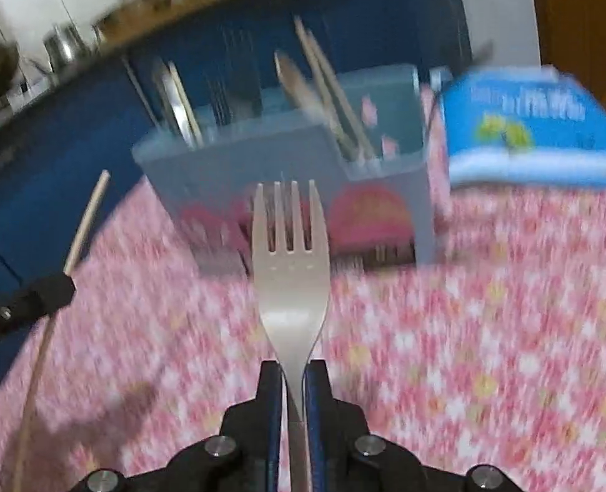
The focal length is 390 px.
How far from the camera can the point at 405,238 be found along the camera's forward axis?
229 mm

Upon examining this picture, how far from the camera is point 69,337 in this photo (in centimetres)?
29.3

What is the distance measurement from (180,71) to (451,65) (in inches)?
39.25

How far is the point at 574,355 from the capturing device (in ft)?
0.503

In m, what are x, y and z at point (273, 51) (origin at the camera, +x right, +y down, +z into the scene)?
(-0.060, -0.427, 0.761)

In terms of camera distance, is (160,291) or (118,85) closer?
(160,291)

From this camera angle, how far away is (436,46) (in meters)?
1.119

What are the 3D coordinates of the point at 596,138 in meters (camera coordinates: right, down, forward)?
(0.280, -0.109, 0.277)

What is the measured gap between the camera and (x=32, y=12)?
0.730 m

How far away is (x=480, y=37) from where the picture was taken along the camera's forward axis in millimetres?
1212

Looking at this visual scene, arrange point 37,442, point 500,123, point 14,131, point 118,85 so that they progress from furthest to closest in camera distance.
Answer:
point 118,85
point 14,131
point 500,123
point 37,442

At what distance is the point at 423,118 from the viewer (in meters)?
0.211

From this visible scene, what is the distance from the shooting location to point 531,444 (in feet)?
0.431

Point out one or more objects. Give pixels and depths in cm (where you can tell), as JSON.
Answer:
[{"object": "cloth", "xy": [508, 373], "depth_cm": 16.2}, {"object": "holder", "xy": [389, 165], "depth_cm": 20.0}, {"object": "chopstick", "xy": [41, 356]}, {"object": "blue box", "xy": [539, 128], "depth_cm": 30.8}, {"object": "silver fork", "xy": [293, 291], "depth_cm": 13.6}]

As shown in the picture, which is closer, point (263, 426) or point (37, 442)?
point (263, 426)

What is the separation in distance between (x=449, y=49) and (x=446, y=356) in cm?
132.9

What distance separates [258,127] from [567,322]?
7.81 inches

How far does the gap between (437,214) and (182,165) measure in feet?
0.605
